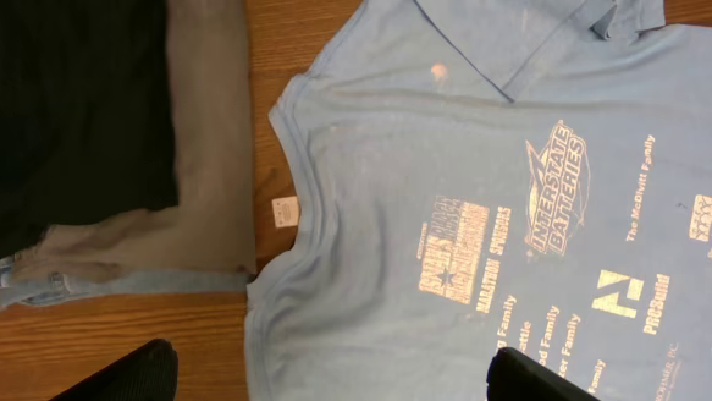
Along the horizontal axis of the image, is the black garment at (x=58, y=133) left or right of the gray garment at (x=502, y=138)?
left
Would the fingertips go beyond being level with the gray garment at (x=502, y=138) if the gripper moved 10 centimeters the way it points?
no
